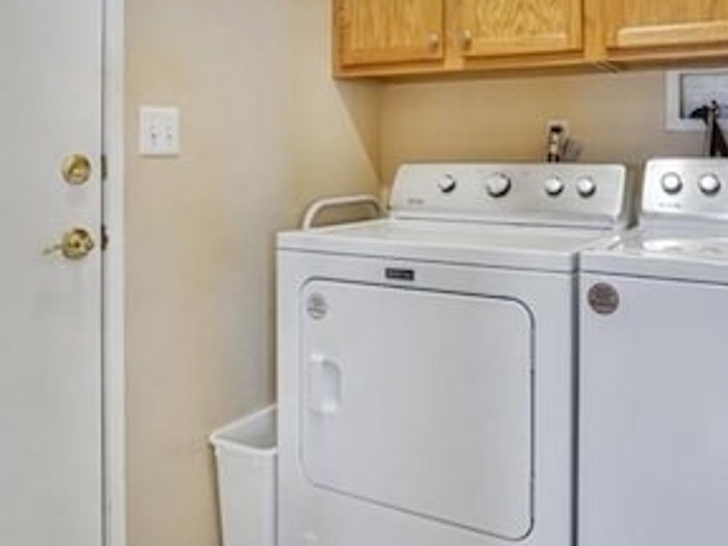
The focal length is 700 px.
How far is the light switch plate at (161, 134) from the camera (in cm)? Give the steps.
Edges: (158, 105), (158, 156)
Real size ~ 12.3 cm
Size in the image = 156 - 105 = 51 px
Distance from the camera = focal length * real size / size in the image = 700 * 12.3 / 51 = 168.8 cm
